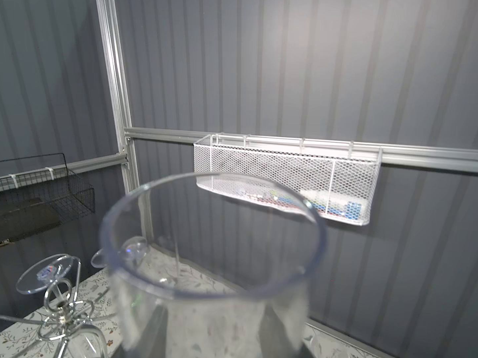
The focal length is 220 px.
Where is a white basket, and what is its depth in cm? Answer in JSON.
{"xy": [318, 168], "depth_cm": 42.4}
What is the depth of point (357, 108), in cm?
44.9
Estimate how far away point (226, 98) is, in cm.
60.8
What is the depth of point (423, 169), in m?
0.418
